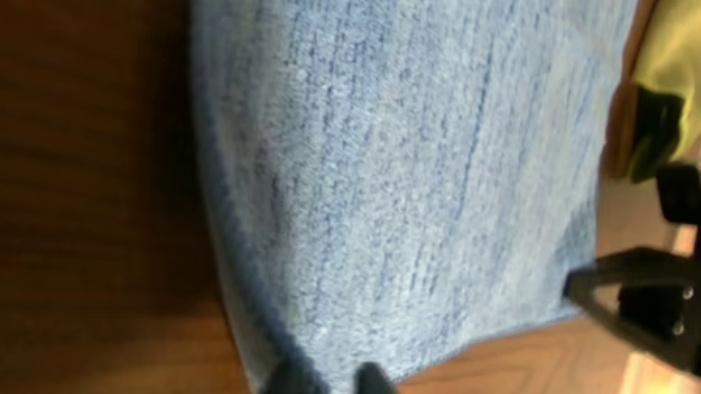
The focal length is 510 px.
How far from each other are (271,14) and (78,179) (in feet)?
0.167

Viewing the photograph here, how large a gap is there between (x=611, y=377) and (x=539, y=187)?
61.3 centimetres

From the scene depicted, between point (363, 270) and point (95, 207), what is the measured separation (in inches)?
3.26

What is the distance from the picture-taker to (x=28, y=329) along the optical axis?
80 mm

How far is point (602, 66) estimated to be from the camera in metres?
0.295

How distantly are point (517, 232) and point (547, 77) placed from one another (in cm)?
7.3

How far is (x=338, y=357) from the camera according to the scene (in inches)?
5.83

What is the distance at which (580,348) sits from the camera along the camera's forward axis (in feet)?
1.602

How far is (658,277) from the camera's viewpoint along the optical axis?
0.294 meters

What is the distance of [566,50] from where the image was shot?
0.246 m

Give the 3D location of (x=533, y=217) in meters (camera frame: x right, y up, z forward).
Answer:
(0.092, -0.010, 0.259)

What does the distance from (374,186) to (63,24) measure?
0.295 feet

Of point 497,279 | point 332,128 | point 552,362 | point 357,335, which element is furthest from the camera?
point 552,362

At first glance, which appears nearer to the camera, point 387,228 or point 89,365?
point 89,365

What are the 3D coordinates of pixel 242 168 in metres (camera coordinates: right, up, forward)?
(-0.023, 0.006, 0.107)

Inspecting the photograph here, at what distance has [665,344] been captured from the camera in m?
0.290

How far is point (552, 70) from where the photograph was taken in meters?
0.236

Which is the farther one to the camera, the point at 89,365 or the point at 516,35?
the point at 516,35

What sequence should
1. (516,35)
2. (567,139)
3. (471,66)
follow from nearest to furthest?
(471,66) → (516,35) → (567,139)

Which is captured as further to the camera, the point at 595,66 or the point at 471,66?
the point at 595,66

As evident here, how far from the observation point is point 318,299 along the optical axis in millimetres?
136

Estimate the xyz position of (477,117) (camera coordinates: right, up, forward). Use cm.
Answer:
(4.6, 2.9, 18.7)

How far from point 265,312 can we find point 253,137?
4.2 cm
